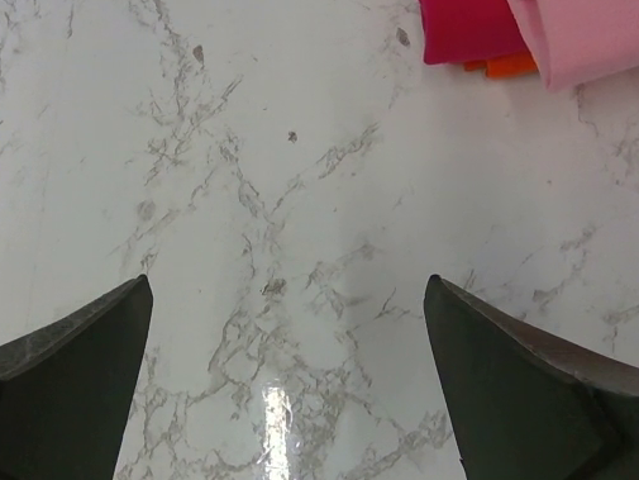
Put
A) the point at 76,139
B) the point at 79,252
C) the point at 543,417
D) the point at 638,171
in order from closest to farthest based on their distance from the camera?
the point at 543,417
the point at 638,171
the point at 79,252
the point at 76,139

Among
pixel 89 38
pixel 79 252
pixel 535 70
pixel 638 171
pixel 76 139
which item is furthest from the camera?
pixel 89 38

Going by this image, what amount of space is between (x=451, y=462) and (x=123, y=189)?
23.0 cm

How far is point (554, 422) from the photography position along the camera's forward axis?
0.264 ft

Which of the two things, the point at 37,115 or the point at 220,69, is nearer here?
the point at 220,69

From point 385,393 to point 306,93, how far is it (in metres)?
0.163

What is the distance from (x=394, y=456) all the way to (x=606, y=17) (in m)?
0.183

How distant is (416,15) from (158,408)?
0.249 metres

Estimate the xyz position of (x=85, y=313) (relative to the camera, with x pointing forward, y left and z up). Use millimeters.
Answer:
(113, 55, -17)

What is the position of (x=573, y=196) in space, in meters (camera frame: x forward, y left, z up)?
(0.221, -0.111, 0.019)

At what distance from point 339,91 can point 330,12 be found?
56 millimetres

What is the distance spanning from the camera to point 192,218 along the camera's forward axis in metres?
0.275

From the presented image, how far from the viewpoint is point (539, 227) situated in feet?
0.726

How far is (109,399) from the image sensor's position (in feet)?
0.377

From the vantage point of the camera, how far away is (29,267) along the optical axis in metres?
0.300

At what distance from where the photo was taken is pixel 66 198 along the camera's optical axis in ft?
1.007

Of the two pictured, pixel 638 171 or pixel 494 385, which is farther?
pixel 638 171

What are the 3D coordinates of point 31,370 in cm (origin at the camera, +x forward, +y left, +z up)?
(8.1, 4.9, -2.2)

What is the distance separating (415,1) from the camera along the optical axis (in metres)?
0.271

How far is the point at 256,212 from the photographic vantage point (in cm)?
26.4

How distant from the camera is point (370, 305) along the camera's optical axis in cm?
23.3

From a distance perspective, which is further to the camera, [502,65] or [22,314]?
[22,314]

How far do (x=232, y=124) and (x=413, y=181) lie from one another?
11.2cm
